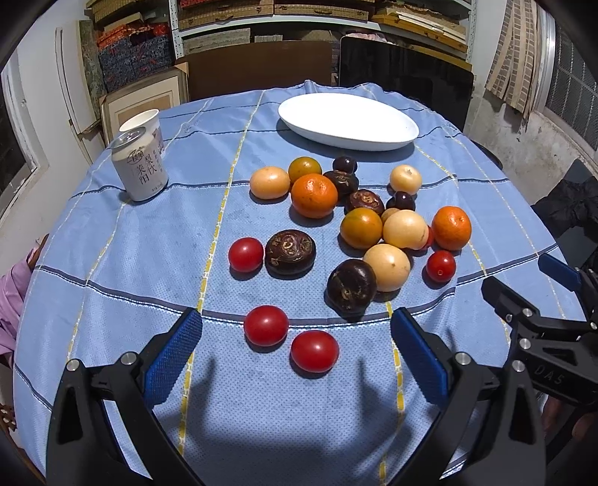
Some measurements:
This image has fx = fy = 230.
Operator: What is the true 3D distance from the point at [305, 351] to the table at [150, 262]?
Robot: Approximately 17.8 cm.
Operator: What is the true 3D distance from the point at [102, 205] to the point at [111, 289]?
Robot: Approximately 17.3 cm.
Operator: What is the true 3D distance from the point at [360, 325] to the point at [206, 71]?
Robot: Approximately 143.0 cm.
